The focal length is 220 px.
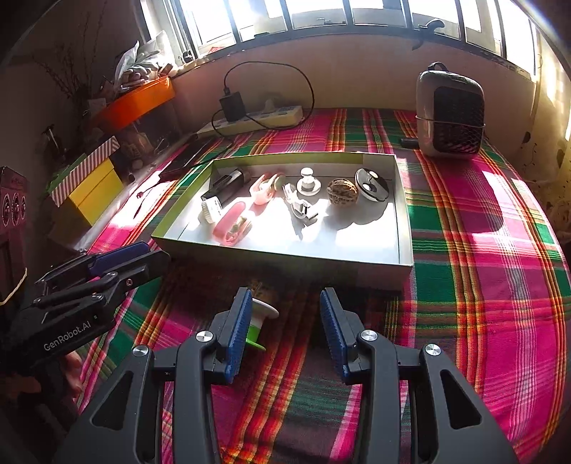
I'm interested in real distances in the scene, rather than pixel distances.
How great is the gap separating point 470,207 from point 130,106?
0.686m

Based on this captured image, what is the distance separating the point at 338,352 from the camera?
76 mm

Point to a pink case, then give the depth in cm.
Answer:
(232, 223), 20.7 cm

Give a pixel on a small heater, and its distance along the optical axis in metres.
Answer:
(450, 114), 0.192 metres

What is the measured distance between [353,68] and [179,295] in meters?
0.548

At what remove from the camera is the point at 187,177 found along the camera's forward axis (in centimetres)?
35.4

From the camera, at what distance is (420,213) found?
0.197 metres

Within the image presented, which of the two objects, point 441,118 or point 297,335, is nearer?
point 297,335

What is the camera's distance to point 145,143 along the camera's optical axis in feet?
1.548

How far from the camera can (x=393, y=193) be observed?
21.8cm

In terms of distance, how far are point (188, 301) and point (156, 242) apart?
0.248 ft

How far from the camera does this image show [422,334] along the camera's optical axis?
0.124 m

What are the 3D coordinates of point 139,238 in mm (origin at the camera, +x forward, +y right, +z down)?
(272, -211, -1)

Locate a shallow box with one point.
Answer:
(402, 228)

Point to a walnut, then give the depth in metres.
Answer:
(343, 192), 0.204 metres

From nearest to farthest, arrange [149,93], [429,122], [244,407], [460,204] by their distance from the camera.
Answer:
[244,407] < [460,204] < [429,122] < [149,93]

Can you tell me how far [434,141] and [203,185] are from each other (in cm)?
32.6

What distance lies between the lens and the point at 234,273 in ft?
0.643

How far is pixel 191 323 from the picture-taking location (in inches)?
6.69

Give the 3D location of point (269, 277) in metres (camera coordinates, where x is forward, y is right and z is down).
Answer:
(0.183, -0.012, 0.032)

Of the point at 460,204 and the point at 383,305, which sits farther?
the point at 460,204
